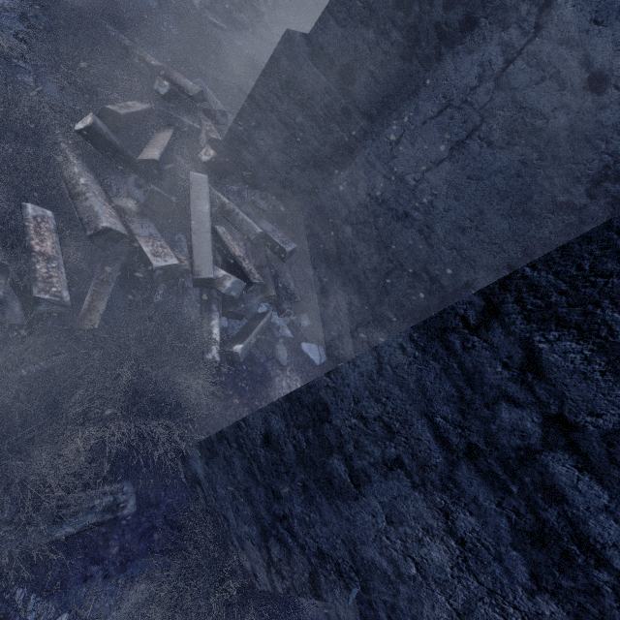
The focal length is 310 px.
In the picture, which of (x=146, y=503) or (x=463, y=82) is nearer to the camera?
(x=146, y=503)

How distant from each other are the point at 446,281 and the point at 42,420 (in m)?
3.79

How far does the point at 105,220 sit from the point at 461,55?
3823mm

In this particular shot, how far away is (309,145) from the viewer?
13.5 feet

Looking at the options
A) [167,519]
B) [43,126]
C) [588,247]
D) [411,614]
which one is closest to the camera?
[588,247]

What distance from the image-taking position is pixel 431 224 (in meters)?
3.55

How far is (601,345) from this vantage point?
3.06ft

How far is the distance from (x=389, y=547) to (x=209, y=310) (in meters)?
2.72

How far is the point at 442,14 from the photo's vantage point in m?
3.12

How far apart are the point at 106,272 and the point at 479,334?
9.74 feet

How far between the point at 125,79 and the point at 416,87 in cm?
370

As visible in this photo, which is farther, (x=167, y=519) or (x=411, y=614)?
(x=167, y=519)

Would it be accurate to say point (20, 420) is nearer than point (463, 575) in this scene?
No

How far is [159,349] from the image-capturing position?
2.82 m

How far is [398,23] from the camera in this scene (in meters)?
3.22

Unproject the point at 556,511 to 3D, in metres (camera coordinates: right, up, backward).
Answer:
(0.84, -0.68, -1.05)

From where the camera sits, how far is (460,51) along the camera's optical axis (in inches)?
125

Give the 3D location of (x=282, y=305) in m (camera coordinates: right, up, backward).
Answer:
(-0.39, 0.06, -4.36)

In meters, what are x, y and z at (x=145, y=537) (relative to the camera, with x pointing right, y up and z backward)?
(-1.22, -1.69, -2.31)

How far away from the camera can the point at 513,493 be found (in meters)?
1.13

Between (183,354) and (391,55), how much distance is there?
386cm

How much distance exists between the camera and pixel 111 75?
4.04 metres

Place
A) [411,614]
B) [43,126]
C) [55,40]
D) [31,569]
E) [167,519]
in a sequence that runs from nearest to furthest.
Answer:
[411,614] → [31,569] → [167,519] → [43,126] → [55,40]
